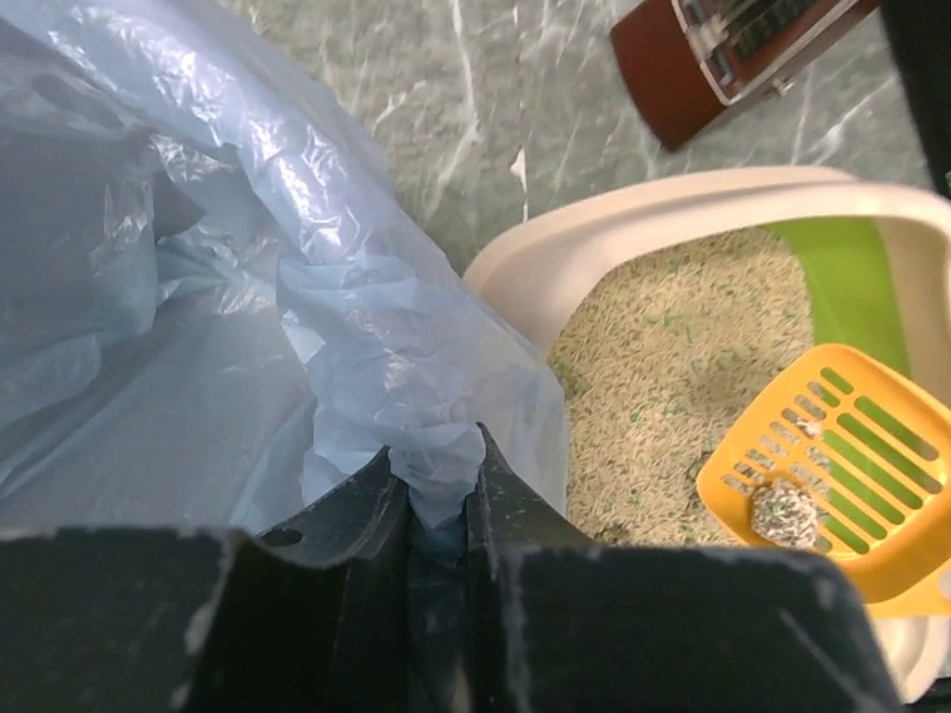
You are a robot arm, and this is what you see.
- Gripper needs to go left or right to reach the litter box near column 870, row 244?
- Confirmed: right.
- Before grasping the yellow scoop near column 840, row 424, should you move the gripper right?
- yes
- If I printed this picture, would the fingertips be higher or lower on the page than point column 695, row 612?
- The fingertips are higher in the picture.
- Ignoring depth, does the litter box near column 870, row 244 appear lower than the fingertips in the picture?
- No.
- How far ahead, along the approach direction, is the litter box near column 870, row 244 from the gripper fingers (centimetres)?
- 20.1 cm forward.
